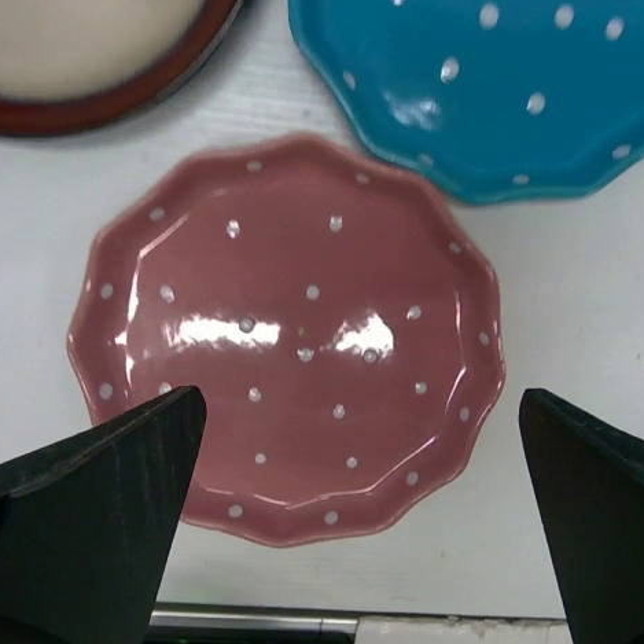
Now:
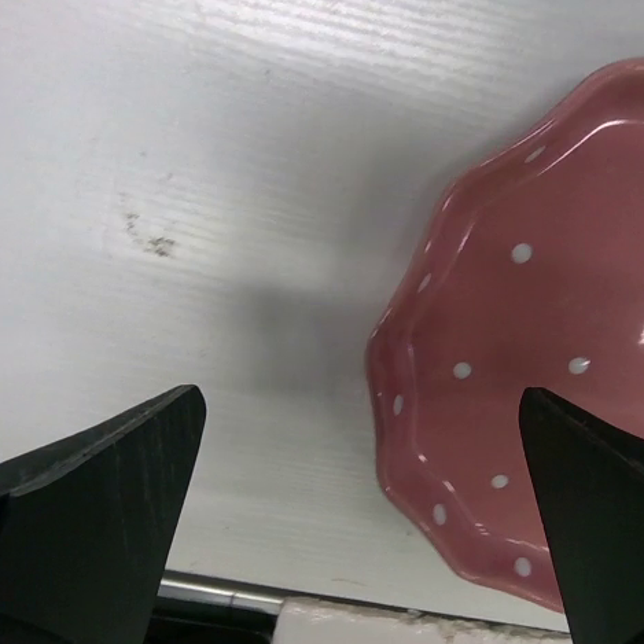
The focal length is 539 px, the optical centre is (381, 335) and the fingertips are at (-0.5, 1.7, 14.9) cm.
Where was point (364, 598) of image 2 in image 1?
[413, 610]
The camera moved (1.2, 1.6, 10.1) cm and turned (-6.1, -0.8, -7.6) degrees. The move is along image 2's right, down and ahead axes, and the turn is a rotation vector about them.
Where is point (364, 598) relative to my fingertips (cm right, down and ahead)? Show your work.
Match in image 1: (413, 610)
Lens distortion: small
Without the rotation = (413, 610) rotated by (6.1, 0.8, 7.6) degrees = (388, 544)
Parallax in y = 544 − 598 = -54 px
Pixels from centre = 544 − 335 = 209 px
Depth = (focal length × move down − pixels from centre × move ahead) / parallax = (539 × 1.6 − 209 × 10.1) / (-54) = (862.4 − 2110.9) / (-54) = -1248.5 / (-54) = 23.1 cm
Right of the camera = (x − centre x) × depth / focal length = (364 − 381) × 23.1 / 539 = -0.7 cm
Down from the camera = (y − centre y) × depth / focal length = (598 − 335) × 23.1 / 539 = 11.3 cm
From the fingertips = (right, down, depth) − fingertips = (-0.7, 11.3, 23.1) − (-0.5, 1.7, 14.9) = (-0.2, 9.6, 8.2) cm
Between the fingers? no
